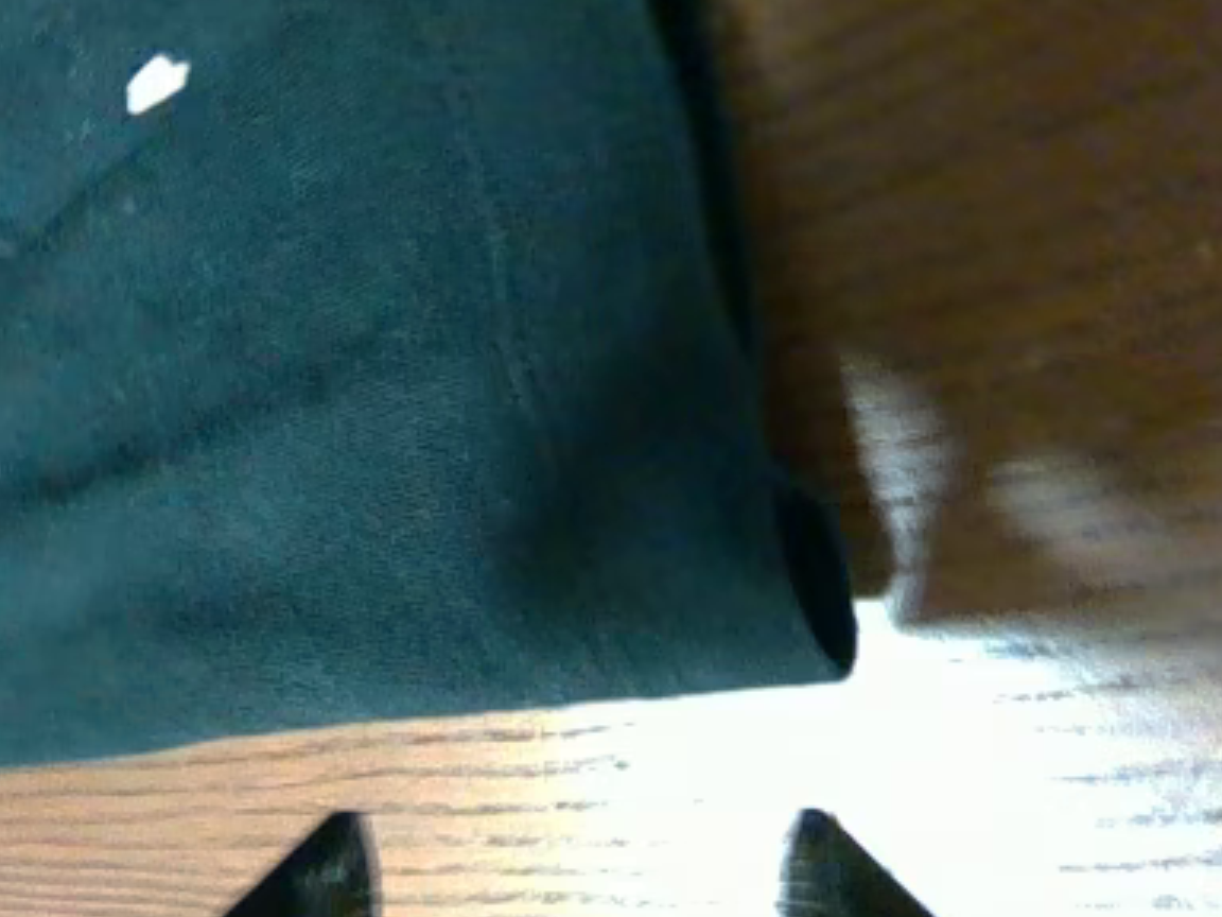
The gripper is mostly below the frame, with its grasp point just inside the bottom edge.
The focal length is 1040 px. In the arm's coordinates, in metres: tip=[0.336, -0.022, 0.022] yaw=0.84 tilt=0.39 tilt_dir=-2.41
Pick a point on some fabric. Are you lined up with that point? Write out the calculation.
Fabric: pixel (173, 425)
Spot straight below the gripper: (685, 702)
Gap right in the image ≈ -0.069 m
Gap up in the image ≈ 0.028 m
Image right, in the arm's axes = (cos(yaw), sin(yaw)) = (cos(0.84), sin(0.84)) = (0.667, 0.745)
Image up, in the arm's axes = (-sin(yaw), cos(yaw)) = (-0.745, 0.667)
Move = gap right * image right + gap up * image up = -0.069 * (0.667, 0.745) + 0.028 * (-0.745, 0.667) = (-0.067, -0.033) m
New position = tip + move = (0.336, -0.022) + (-0.067, -0.033) = (0.269, -0.055) m
Length of the move = sqrt((-0.067)^2 + (-0.033)^2) = 0.075 m
Lined up (within 0.02 m)? 0.075 >= 0.02, so no
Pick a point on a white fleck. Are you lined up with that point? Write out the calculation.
White fleck: pixel (157, 84)
Spot straight below the gripper: (685, 702)
Gap right in the image ≈ -0.064 m
Gap up in the image ≈ 0.069 m
Image right, in the arm's axes = (cos(yaw), sin(yaw)) = (cos(0.84), sin(0.84)) = (0.667, 0.745)
Image up, in the arm's axes = (-sin(yaw), cos(yaw)) = (-0.745, 0.667)
Move = gap right * image right + gap up * image up = -0.064 * (0.667, 0.745) + 0.069 * (-0.745, 0.667) = (-0.094, -0.002) m
New position = tip + move = (0.336, -0.022) + (-0.094, -0.002) = (0.242, -0.024) m
Length of the move = sqrt((-0.094)^2 + (-0.002)^2) = 0.094 m
Lined up (within 0.02 m)? 0.094 >= 0.02, so no
